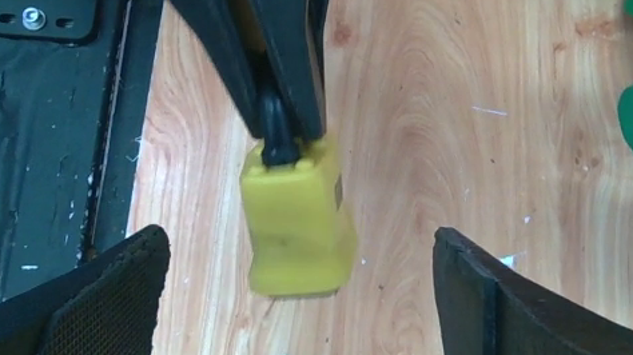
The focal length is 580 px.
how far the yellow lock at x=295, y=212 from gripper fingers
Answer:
8 millimeters.
